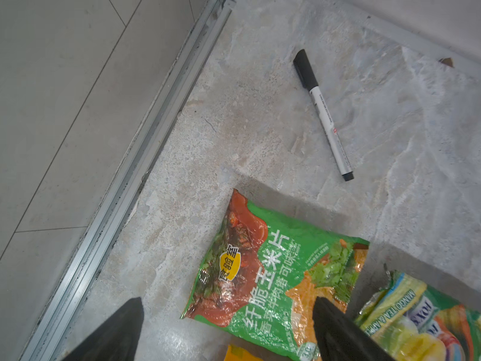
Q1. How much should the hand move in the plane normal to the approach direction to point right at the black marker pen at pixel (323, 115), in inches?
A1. 4.2 inches to the right, 2.3 inches up

